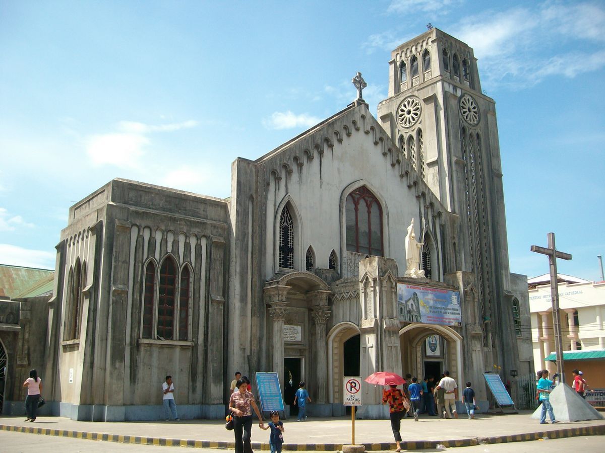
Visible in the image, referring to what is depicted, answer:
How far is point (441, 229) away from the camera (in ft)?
102

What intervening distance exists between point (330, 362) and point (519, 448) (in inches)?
485

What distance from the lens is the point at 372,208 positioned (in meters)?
28.9

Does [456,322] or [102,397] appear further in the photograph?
[456,322]

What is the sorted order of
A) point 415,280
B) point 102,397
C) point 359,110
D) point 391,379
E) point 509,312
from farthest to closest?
point 509,312 → point 359,110 → point 415,280 → point 102,397 → point 391,379

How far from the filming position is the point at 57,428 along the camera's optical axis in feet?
55.2

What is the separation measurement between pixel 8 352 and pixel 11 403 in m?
1.97

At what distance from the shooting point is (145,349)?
21.2 meters

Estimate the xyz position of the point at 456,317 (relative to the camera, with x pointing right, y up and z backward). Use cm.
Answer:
(625, -372, -2525)

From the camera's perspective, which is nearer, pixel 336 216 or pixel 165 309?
pixel 165 309

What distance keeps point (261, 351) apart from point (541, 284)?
4598cm

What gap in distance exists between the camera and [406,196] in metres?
30.2

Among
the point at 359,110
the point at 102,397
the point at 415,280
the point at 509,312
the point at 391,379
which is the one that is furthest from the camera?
the point at 509,312

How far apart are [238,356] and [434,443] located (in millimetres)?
10510

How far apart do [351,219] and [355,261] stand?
2.00 meters

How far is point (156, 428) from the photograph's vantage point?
17.3 metres

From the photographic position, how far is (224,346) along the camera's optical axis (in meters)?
23.0

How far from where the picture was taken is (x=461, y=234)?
3139 cm

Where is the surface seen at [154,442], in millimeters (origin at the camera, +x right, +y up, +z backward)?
(-3317, -4842, -13938)

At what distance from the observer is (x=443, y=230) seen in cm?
3100

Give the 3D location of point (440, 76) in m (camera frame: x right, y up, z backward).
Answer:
(8.20, 8.95, -36.97)

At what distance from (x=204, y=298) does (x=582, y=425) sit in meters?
13.0
